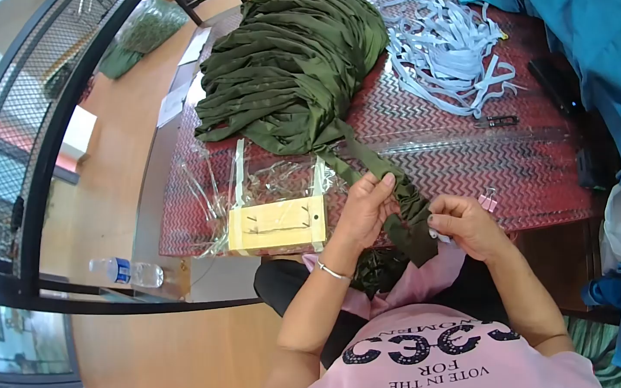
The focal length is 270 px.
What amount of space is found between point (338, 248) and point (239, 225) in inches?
9.21

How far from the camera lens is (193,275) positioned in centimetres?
58.6

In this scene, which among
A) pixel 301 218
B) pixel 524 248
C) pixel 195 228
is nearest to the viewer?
pixel 301 218

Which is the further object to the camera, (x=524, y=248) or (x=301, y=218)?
(x=524, y=248)

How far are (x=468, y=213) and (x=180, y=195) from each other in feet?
2.06

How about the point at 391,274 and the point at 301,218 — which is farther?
the point at 391,274

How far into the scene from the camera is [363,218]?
346 millimetres

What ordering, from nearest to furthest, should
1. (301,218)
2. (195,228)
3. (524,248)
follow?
(301,218) < (195,228) < (524,248)

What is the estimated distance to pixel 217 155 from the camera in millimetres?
614

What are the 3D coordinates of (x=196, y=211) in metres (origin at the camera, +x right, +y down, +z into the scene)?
(-0.271, 0.038, 0.590)

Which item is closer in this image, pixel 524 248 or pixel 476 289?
pixel 476 289

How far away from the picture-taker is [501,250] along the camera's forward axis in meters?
0.27

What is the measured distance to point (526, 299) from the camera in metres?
0.26

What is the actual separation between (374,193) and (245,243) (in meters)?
0.27

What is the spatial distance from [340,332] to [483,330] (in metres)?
0.40

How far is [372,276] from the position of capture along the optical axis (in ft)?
1.93

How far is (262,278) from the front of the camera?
1.861 feet

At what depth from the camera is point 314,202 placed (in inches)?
18.45

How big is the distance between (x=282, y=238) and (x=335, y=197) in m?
0.12

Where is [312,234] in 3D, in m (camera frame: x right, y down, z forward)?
(0.003, 0.069, 0.452)

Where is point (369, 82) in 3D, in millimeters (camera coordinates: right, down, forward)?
(121, -240, 526)

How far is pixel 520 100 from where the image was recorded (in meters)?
0.40

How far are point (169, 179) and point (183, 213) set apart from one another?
0.12m
